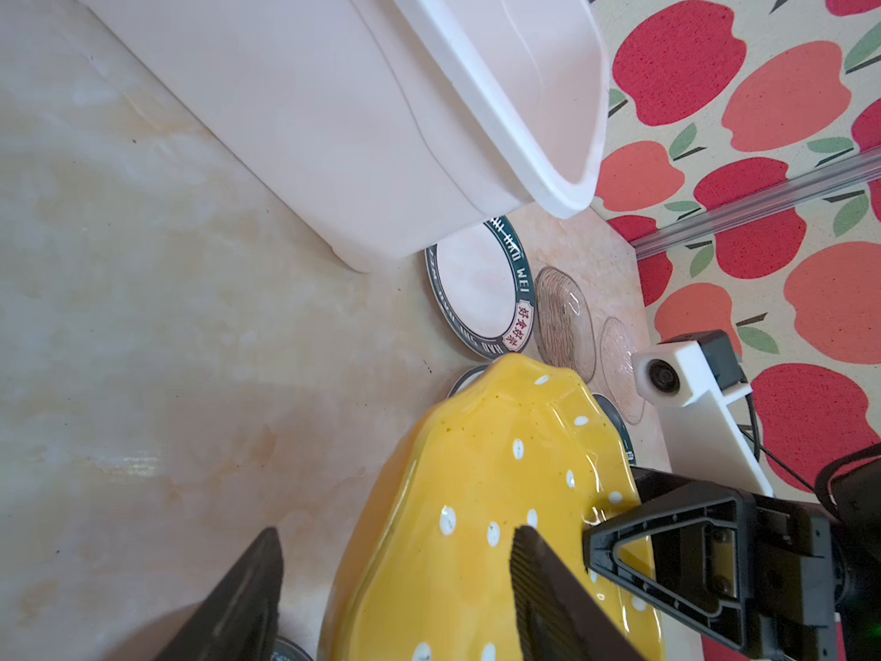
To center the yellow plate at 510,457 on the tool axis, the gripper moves 5 centimetres to the right and 3 centimetres down.
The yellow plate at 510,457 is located 8 centimetres from the end effector's fingertips.
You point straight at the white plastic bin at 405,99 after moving 0 centimetres to the right and 9 centimetres up.
